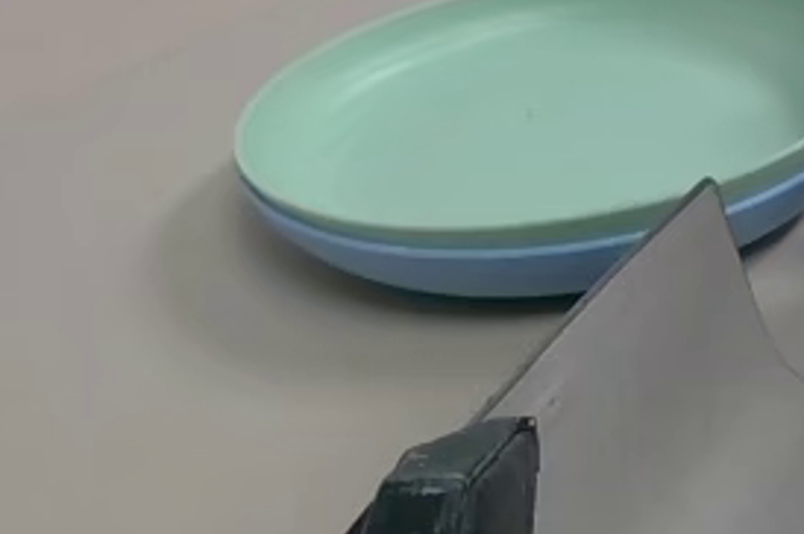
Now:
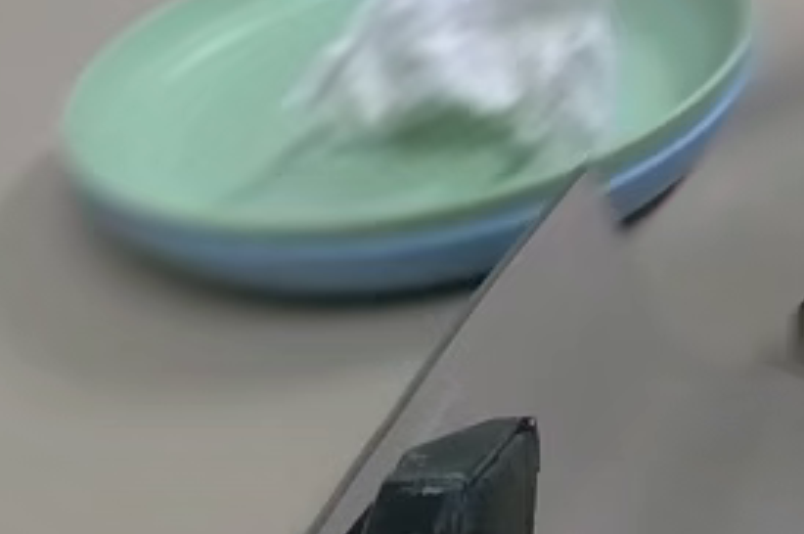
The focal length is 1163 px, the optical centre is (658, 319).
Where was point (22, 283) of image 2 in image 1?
[189, 277]
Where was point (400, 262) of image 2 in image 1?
[531, 269]
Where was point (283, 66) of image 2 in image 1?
[437, 98]
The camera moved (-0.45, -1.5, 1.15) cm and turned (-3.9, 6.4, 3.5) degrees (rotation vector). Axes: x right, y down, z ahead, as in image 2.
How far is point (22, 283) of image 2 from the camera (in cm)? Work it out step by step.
Same point in image 1: (189, 277)
Lens distortion: too large to triangulate
Depth by eye ~ 30.3 cm
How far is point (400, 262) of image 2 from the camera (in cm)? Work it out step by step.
Same point in image 1: (531, 269)
Lens distortion: small
Without the rotation = (531, 269) rotated by (3.9, -6.4, -3.5) degrees = (391, 200)
Disparity in y = 200 - 262 = -62 px
Pixels from centre = 200 - 319 = -119 px
Depth = (focal length * move down - pixels from centre * move ahead) / disparity = (1163 * (-1.5) - (-119) * 1.15) / (-62) = (-1744.5 - (-136.85)) / (-62) = -1607.65 / (-62) = 25.9 cm
